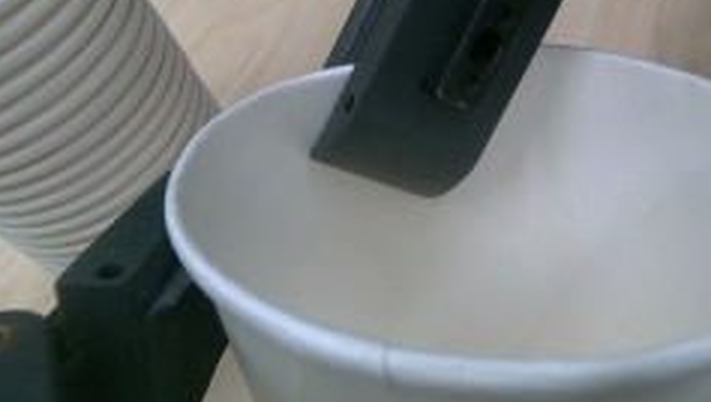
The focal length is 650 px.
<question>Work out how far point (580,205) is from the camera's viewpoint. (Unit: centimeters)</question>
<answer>9.6 centimeters</answer>
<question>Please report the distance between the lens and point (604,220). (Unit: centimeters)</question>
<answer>9.4 centimeters</answer>
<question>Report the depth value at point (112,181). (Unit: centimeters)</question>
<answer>17.3 centimeters</answer>
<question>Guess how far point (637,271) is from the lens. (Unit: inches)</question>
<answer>3.6 inches</answer>
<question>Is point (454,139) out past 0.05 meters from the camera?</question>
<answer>Yes</answer>
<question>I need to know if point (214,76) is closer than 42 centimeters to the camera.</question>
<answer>Yes</answer>
